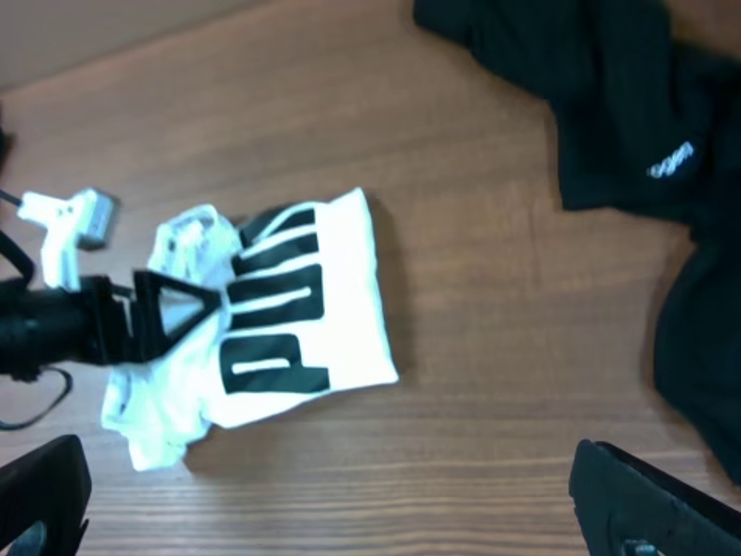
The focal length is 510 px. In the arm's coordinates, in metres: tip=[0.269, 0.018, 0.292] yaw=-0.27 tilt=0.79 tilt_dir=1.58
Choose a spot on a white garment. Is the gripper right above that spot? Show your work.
White garment: at (291, 347)
Spot straight below the gripper: (452, 453)
Offset right in the picture ≈ -0.114 m
Offset up in the picture ≈ 0.076 m
Picture right, in the arm's axes = (cos(yaw), sin(yaw)) = (cos(-0.27), sin(-0.27)) = (0.964, -0.267)
Picture up, in the arm's axes = (-sin(yaw), cos(yaw)) = (0.267, 0.964)
Move = offset right * picture right + offset up * picture up = -0.114 * (0.964, -0.267) + 0.076 * (0.267, 0.964) = (-0.090, 0.104) m
New position = tip + move = (0.269, 0.018) + (-0.090, 0.104) = (0.179, 0.122) m
Distance to move = sqrt((-0.090)^2 + 0.104^2) = 0.138 m
Lined up (within 0.02 m)? 0.138 >= 0.02, so no
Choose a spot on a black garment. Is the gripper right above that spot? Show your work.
Black garment: at (698, 149)
Spot straight below the gripper: (452, 453)
Offset right in the picture ≈ 0.176 m
Offset up in the picture ≈ 0.193 m
Picture right, in the arm's axes = (cos(yaw), sin(yaw)) = (cos(-0.27), sin(-0.27)) = (0.964, -0.267)
Picture up, in the arm's axes = (-sin(yaw), cos(yaw)) = (0.267, 0.964)
Move = offset right * picture right + offset up * picture up = 0.176 * (0.964, -0.267) + 0.193 * (0.267, 0.964) = (0.221, 0.139) m
New position = tip + move = (0.269, 0.018) + (0.221, 0.139) = (0.490, 0.157) m
Distance to move = sqrt(0.221^2 + 0.139^2) = 0.261 m
Lined up (within 0.02 m)? 0.261 >= 0.02, so no
